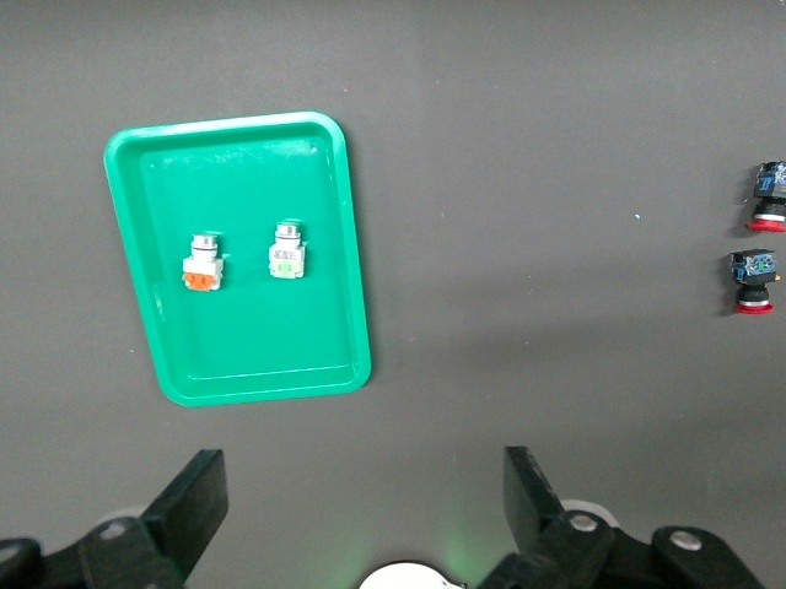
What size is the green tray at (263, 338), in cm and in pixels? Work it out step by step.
Real size ≈ 33.1 cm
Edge pixels: (221, 121), (253, 400)
Size in the image = √((253 - 221)² + (400 - 121)²) = 281 px
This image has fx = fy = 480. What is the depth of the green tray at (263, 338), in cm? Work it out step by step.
Depth = focal length × real size / size in the image = 480 × 33.1 / 281 = 56.5 cm
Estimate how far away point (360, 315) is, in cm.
56.5
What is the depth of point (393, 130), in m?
0.537
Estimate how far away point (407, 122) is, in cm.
53.4
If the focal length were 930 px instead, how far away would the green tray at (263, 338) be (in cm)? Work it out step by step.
Depth = focal length × real size / size in the image = 930 × 33.1 / 281 = 109.5 cm
